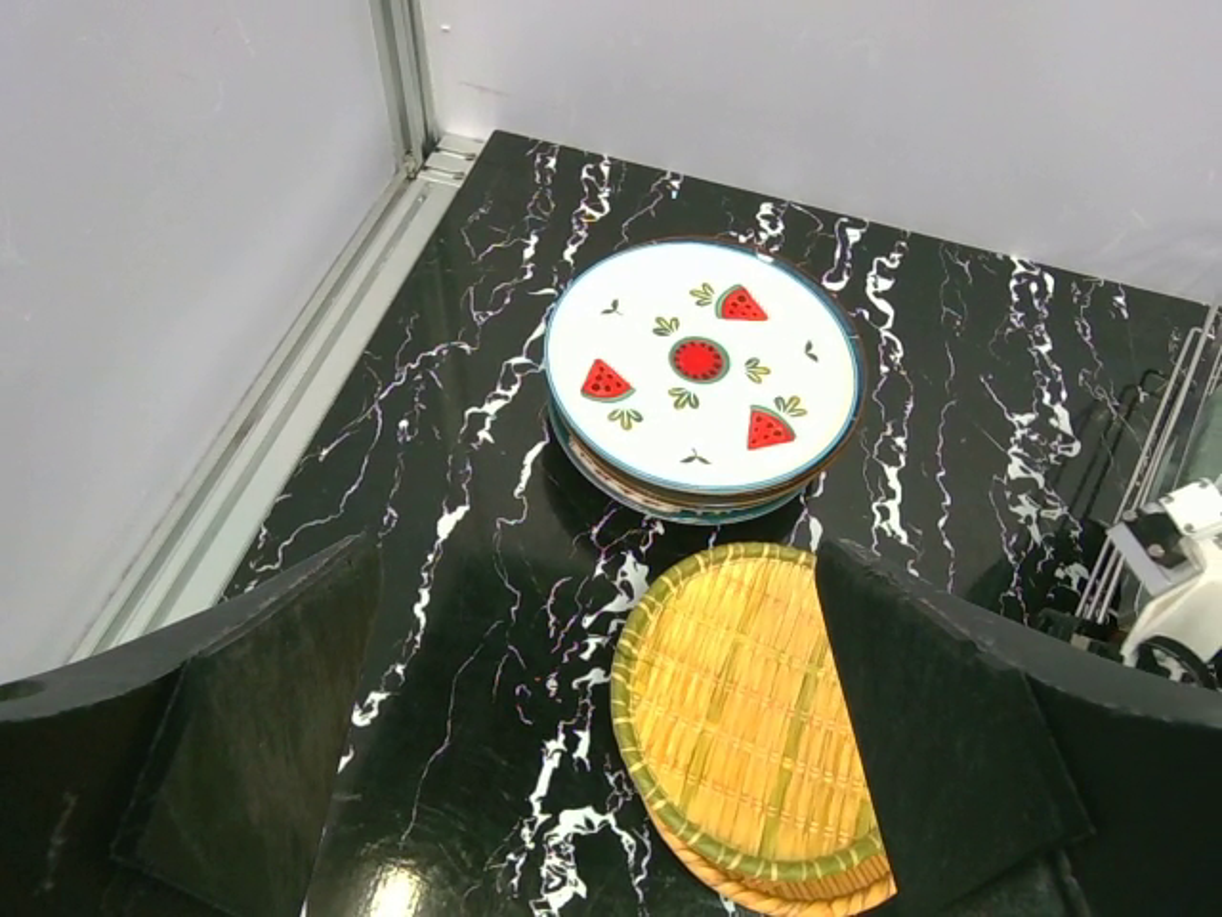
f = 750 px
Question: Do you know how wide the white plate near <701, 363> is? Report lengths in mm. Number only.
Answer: 208

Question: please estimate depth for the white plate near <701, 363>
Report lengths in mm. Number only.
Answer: 498

